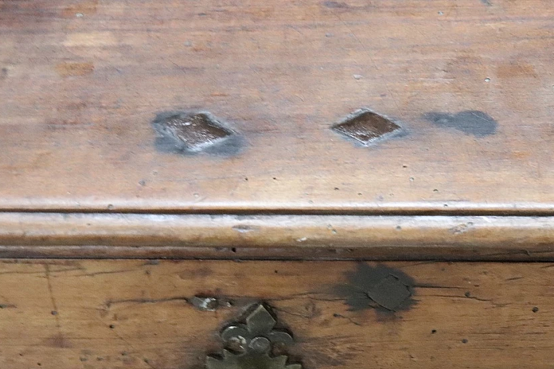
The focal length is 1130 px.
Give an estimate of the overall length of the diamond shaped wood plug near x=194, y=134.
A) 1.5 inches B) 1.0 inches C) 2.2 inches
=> A) 1.5 inches
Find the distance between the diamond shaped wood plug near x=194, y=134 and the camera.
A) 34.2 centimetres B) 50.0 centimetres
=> B) 50.0 centimetres
